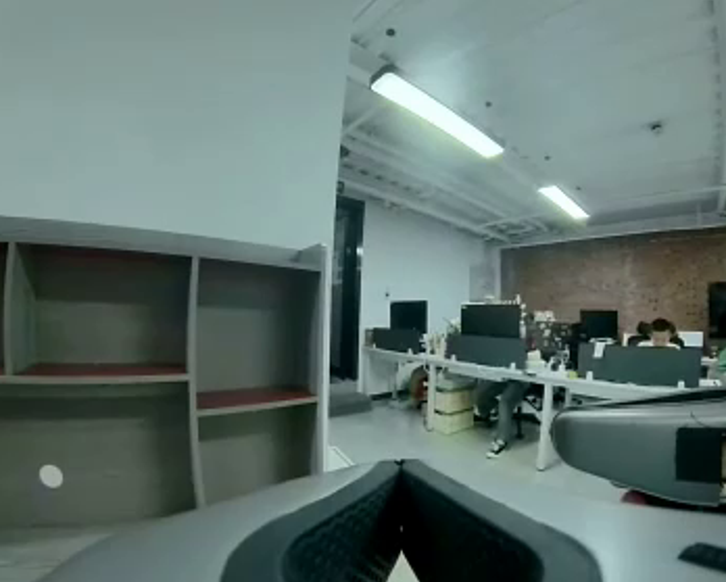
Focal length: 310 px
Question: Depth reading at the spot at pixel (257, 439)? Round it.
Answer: 2 ft

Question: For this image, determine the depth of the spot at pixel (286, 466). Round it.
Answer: 2 ft

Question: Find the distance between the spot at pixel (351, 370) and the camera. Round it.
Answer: 12 ft

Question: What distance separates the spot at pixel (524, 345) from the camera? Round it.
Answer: 7 ft

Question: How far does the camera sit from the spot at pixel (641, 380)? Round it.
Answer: 5 ft

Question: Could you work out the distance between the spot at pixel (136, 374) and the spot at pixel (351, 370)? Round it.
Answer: 11 ft

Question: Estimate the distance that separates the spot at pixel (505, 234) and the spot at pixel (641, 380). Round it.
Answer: 13 ft

